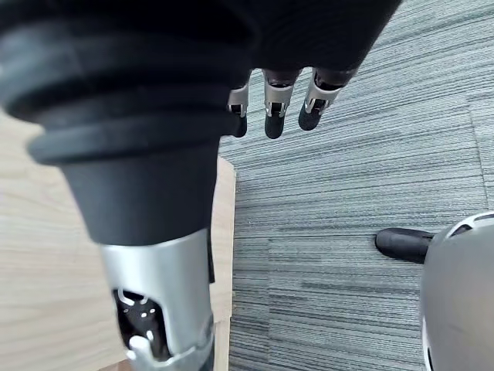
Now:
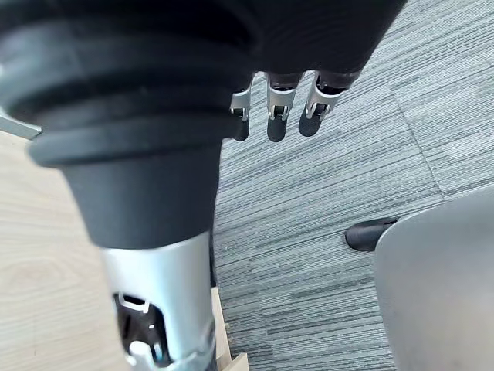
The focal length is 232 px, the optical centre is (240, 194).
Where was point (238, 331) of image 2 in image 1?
[241, 302]
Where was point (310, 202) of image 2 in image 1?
[345, 199]
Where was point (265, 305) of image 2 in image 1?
[273, 285]
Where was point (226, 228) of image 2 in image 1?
[253, 204]
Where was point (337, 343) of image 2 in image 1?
[335, 340]
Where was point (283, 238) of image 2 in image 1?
[308, 227]
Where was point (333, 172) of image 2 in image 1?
[379, 174]
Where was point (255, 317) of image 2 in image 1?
[261, 293]
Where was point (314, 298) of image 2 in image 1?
[324, 293]
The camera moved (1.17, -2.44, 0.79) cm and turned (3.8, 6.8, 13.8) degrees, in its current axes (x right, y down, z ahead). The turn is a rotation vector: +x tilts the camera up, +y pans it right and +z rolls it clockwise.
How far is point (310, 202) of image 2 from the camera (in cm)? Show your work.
Same point in image 1: (345, 199)
Lens distortion: small
Without the rotation = (345, 199) rotated by (-3.8, -6.8, -13.8) degrees = (314, 193)
Parallax in y = 193 − 202 = -9 px, too small to triangulate
Depth by eye ≈ 61.0 cm
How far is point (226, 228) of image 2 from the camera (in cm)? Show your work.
Same point in image 1: (253, 204)
Lens distortion: small
Without the rotation = (253, 204) rotated by (-3.8, -6.8, -13.8) degrees = (230, 219)
Parallax in y = 219 − 228 = -9 px, too small to triangulate
Depth by eye ≈ 70.1 cm
